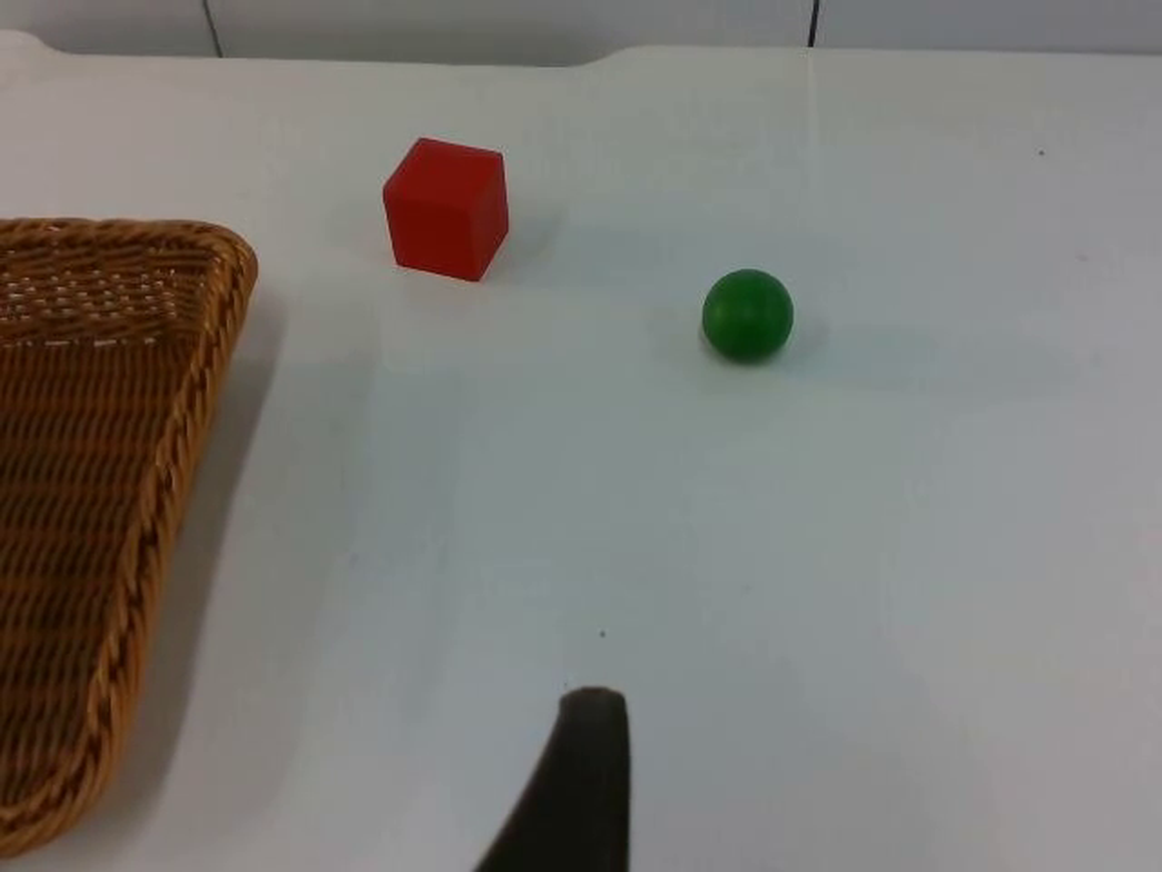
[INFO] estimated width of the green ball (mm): 43
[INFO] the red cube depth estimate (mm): 548
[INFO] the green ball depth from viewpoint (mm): 513
